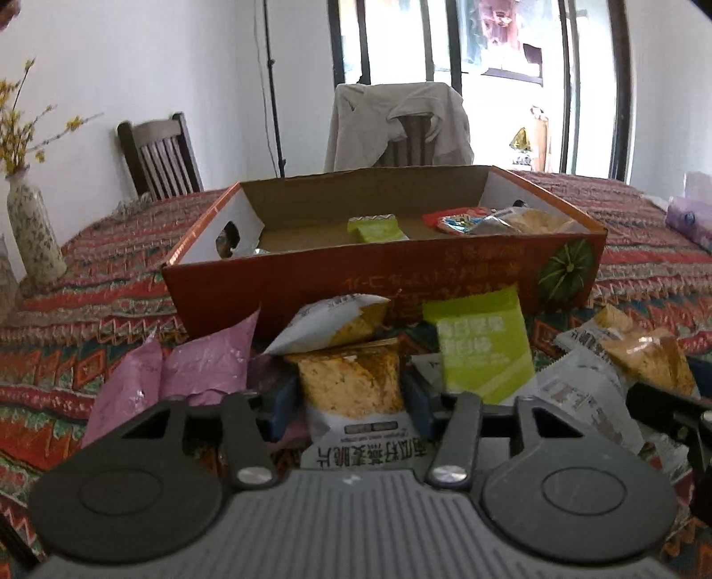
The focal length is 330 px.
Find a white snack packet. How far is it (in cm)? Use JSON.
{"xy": [349, 318], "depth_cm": 16.7}
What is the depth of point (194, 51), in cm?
104.1
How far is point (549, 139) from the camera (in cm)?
314.4
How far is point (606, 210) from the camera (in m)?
0.457
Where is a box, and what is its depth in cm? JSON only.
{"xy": [297, 218], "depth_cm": 41.2}
